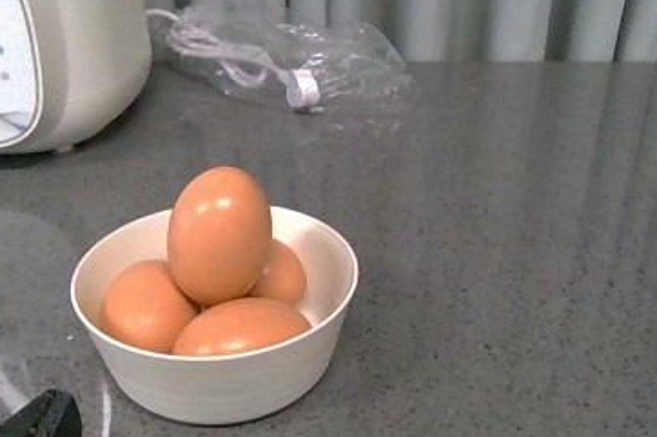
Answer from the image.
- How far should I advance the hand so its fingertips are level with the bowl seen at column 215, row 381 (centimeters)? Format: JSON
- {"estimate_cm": 12.4}
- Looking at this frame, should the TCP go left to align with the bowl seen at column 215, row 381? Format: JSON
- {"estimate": true}
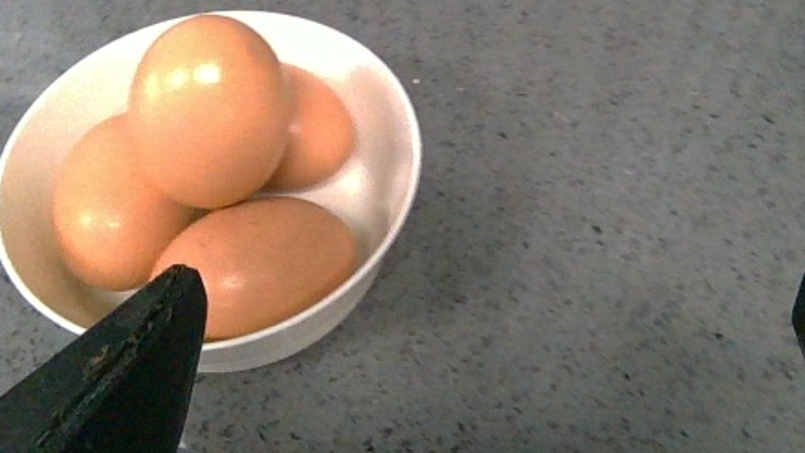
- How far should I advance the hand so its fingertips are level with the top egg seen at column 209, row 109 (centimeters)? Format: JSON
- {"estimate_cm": 8.0}
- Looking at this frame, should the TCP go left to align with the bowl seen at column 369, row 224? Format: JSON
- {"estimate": true}
